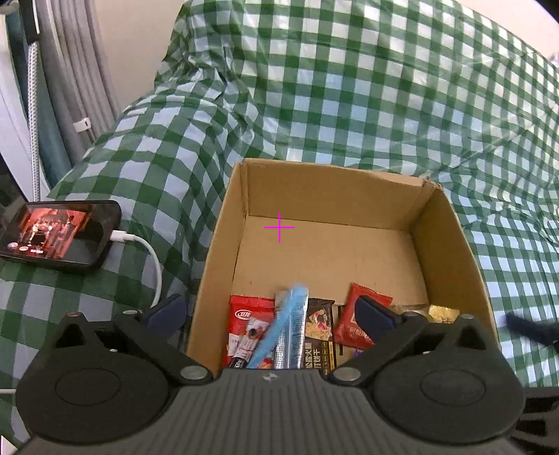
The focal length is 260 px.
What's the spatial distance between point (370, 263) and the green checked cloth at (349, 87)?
35.3 centimetres

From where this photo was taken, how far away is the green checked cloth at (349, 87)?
45.0 centimetres

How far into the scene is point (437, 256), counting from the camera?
29.3 centimetres

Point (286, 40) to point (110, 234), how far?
46.6 centimetres

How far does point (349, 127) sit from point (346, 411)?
53.6 centimetres

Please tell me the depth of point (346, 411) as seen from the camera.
4.5 centimetres

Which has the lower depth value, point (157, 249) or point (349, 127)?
Point (157, 249)

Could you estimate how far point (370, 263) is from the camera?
34.0 centimetres

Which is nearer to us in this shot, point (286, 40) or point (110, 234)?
Point (110, 234)

